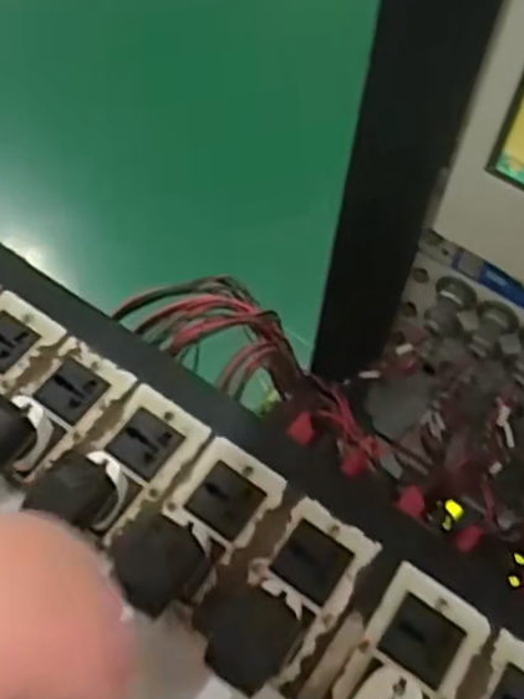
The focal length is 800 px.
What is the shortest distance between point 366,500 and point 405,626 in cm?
8.6

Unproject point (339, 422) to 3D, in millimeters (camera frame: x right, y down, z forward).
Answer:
(63, 58, 652)

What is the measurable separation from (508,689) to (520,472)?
0.20 m

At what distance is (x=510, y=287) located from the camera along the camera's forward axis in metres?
0.54

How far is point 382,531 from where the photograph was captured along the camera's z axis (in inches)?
21.60

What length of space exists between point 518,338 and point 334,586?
0.21 metres

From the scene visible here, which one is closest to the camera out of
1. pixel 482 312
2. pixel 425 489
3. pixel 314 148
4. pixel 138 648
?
pixel 138 648

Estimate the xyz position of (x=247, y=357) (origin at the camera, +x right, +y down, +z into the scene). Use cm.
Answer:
(-1.2, 0.6, 67.9)

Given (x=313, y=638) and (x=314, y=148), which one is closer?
(x=313, y=638)

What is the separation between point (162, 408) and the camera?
1.911 ft

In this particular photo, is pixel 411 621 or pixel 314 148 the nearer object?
pixel 411 621

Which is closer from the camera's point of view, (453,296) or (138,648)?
(138,648)

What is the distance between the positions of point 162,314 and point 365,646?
1.050 ft

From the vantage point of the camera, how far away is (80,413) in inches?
23.00

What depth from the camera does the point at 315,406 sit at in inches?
26.35

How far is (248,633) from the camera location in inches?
18.26

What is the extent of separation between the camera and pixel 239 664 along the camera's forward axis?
0.46 m

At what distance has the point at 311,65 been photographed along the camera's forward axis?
857 mm

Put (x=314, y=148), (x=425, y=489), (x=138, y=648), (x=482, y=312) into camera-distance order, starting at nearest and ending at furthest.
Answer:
(x=138, y=648) < (x=482, y=312) < (x=425, y=489) < (x=314, y=148)

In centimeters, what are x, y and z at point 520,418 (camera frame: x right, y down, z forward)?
(20.5, 5.4, 63.2)

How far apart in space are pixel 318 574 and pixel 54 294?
29.7 cm

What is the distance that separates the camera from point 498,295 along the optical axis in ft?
1.79

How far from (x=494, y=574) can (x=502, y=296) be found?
208mm
